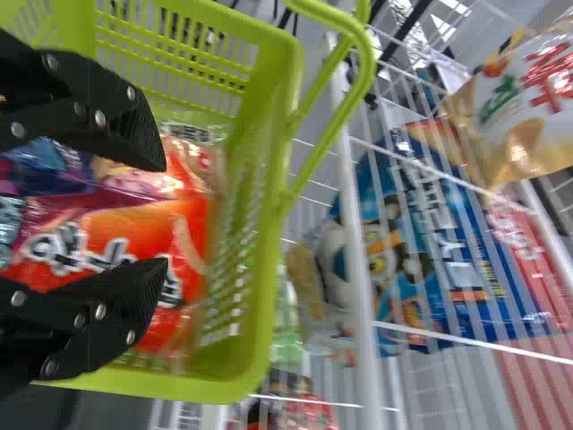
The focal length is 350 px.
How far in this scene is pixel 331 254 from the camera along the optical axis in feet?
1.484

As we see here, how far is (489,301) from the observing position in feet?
1.108

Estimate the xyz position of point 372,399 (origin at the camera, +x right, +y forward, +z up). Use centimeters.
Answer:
(4.0, 17.0, -9.1)

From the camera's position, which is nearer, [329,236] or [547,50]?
[547,50]

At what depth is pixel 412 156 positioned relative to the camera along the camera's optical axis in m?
0.422

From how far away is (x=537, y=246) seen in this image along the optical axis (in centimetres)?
36.4

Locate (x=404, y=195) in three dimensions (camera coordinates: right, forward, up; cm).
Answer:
(13.3, 41.5, 2.0)

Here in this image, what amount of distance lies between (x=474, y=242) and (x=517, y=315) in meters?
0.079

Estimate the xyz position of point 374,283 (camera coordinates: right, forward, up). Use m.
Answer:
(0.096, 0.402, -0.081)

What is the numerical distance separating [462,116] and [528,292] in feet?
0.698

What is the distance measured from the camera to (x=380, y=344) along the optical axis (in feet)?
1.294

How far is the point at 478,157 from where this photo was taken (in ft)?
1.250

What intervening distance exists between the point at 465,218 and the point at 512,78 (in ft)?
0.493

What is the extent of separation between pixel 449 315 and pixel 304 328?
19.4 centimetres

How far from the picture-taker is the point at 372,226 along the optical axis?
1.421 ft

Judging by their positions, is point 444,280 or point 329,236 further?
point 329,236

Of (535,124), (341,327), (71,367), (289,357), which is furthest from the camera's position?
(289,357)

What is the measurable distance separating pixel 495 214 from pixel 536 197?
0.205 ft

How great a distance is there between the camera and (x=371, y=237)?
16.80 inches

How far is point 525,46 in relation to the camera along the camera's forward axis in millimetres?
362

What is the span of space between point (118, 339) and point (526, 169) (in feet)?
1.214

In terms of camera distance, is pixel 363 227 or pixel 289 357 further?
pixel 289 357

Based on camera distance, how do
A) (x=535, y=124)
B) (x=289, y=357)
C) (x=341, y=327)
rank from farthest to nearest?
(x=289, y=357) > (x=341, y=327) > (x=535, y=124)
